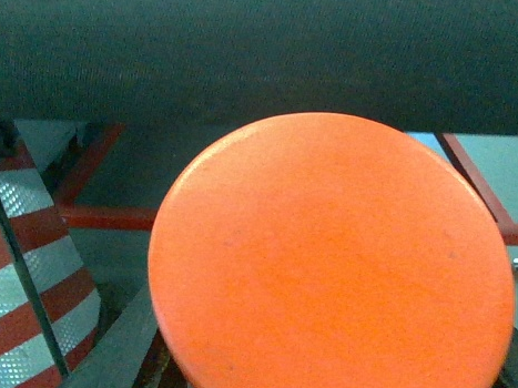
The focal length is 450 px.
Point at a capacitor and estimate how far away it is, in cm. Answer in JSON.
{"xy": [333, 267], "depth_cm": 6.2}
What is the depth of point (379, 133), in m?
0.069
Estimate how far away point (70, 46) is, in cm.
19.5
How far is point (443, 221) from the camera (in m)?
0.064
